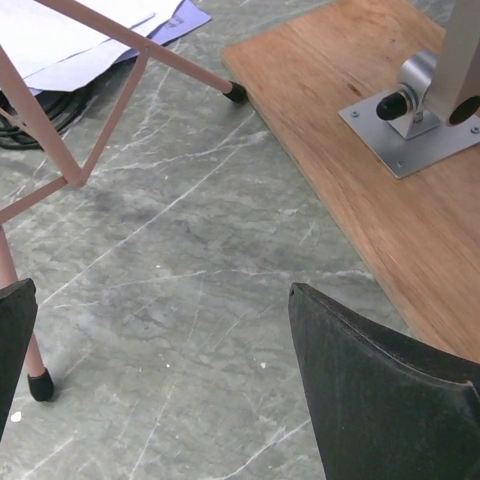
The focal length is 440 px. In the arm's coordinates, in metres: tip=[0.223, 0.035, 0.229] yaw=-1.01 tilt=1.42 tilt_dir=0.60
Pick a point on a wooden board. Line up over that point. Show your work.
Wooden board: at (464, 220)
Spot straight below the gripper: (239, 409)
Offset right in the picture ≈ 0.198 m
Offset up in the picture ≈ 0.138 m
Picture right, in the arm's axes = (cos(yaw), sin(yaw)) = (cos(-1.01), sin(-1.01)) = (0.532, -0.847)
Picture up, in the arm's axes = (-sin(yaw), cos(yaw)) = (0.847, 0.532)
Move = offset right * picture right + offset up * picture up = 0.198 * (0.532, -0.847) + 0.138 * (0.847, 0.532) = (0.222, -0.094) m
Goal = tip + move = (0.223, 0.035) + (0.222, -0.094) = (0.445, -0.059) m
Length of the move = sqrt(0.222^2 + (-0.094)^2) = 0.241 m
Lined up to begin with (within 0.02 m)? 0.241 >= 0.02, so no
